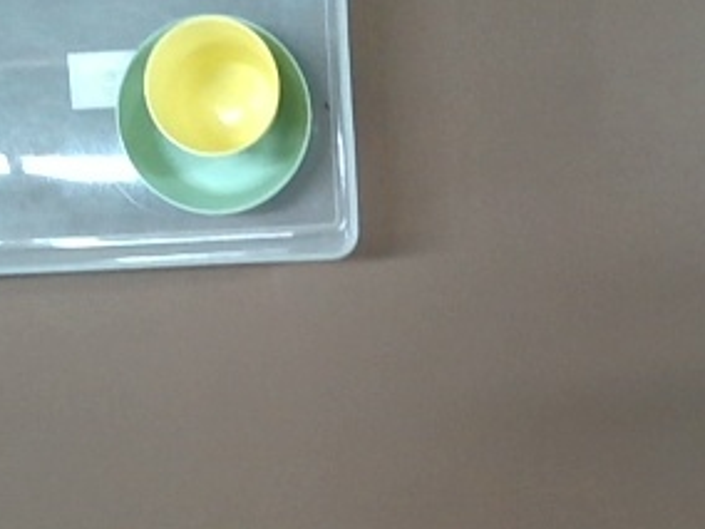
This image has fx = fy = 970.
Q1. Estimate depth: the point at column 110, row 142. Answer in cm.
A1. 64.8 cm

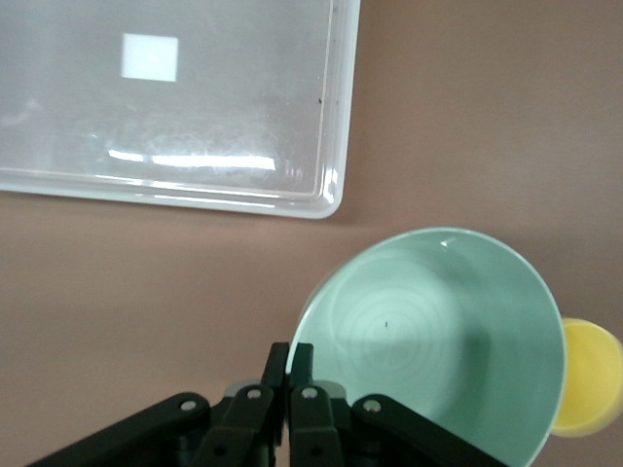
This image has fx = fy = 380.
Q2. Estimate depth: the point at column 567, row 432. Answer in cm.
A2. 25.9 cm

